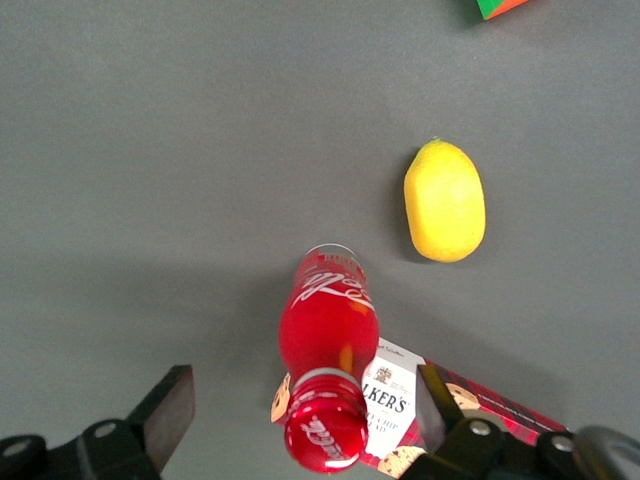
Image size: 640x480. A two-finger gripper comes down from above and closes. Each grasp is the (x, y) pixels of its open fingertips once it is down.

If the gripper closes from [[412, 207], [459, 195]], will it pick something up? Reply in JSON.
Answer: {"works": false, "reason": "too_narrow"}

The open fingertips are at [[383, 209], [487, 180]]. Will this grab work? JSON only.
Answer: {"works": true}

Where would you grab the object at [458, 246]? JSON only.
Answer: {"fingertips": [[397, 250], [481, 159]]}

